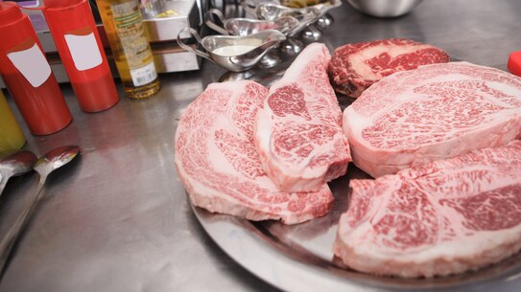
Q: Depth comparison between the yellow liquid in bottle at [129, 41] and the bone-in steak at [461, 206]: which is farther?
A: yellow liquid in bottle
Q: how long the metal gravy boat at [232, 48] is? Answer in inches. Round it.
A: 6
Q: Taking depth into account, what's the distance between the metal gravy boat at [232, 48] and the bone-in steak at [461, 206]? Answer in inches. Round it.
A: 17
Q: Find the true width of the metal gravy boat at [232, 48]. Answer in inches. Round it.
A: 2
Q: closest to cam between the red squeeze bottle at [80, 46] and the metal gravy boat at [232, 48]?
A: red squeeze bottle
